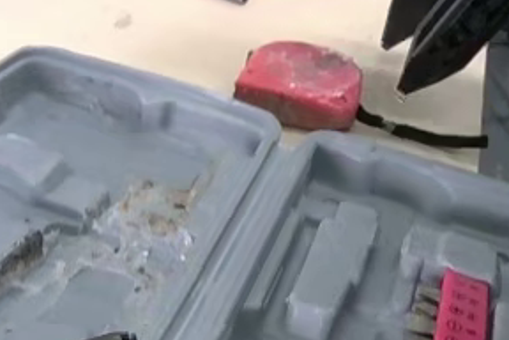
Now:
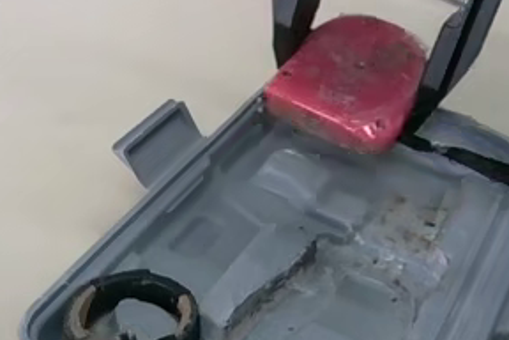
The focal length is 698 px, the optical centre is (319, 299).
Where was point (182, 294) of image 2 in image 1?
out of view
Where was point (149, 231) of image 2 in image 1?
out of view
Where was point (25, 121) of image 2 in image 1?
out of view
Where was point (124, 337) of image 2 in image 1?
on the gripper
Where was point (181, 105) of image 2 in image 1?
out of view
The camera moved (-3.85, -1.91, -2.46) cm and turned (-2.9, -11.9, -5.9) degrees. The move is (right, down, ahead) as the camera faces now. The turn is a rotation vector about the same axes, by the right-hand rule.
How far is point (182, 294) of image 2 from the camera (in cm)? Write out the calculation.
Match in image 1: out of view, so can't triangulate
Depth: about 23.7 cm
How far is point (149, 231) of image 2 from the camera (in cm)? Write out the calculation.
Match in image 1: out of view, so can't triangulate
Depth: about 26.0 cm
